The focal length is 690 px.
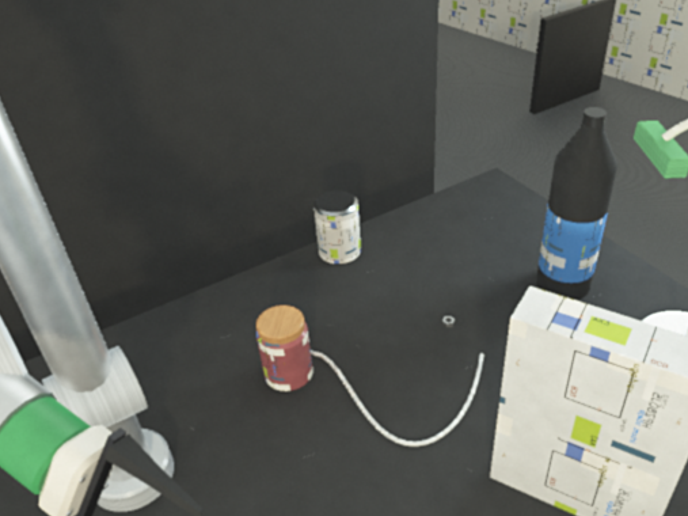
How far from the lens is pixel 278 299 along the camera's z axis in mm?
1138

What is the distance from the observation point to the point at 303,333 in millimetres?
940

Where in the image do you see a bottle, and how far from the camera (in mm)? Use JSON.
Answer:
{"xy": [577, 209], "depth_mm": 981}

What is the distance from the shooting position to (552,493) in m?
0.80

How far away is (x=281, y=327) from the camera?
3.040 ft

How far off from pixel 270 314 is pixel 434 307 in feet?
0.95

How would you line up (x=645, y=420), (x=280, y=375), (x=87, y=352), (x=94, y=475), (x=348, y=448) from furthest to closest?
1. (x=280, y=375)
2. (x=348, y=448)
3. (x=87, y=352)
4. (x=645, y=420)
5. (x=94, y=475)

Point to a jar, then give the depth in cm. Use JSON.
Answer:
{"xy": [284, 348], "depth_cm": 92.3}

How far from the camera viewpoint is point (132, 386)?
0.77 m

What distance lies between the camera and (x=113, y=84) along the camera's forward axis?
114.7 centimetres

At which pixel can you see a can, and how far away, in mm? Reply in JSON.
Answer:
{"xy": [337, 227], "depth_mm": 1146}

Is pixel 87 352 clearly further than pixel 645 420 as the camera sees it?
Yes

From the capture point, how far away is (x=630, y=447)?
688mm

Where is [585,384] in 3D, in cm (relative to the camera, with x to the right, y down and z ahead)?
(24.2, 12.7, 67.2)

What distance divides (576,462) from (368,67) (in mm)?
916

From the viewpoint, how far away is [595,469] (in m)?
0.73

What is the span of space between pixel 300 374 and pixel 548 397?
1.234ft

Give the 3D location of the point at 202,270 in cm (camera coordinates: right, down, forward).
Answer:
(-29.2, 2.7, 143.9)

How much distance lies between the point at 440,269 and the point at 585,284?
0.790 ft

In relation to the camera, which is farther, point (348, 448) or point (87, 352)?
point (348, 448)
